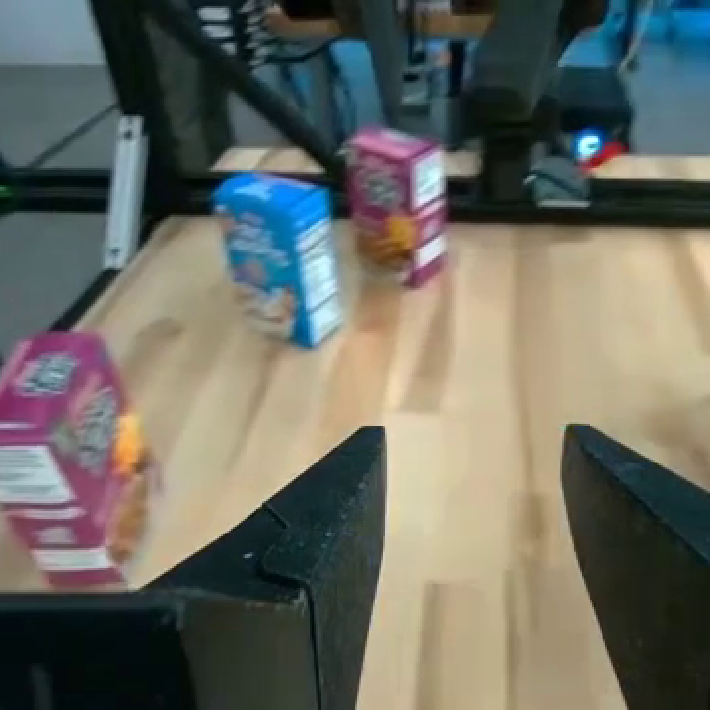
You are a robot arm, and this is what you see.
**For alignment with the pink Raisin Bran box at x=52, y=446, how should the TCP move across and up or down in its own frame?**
Left 175 mm; down 82 mm.

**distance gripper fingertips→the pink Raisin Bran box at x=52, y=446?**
246 mm.

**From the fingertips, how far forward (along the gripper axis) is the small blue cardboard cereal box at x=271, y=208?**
348 mm.

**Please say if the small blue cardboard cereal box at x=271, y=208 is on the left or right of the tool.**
Left.

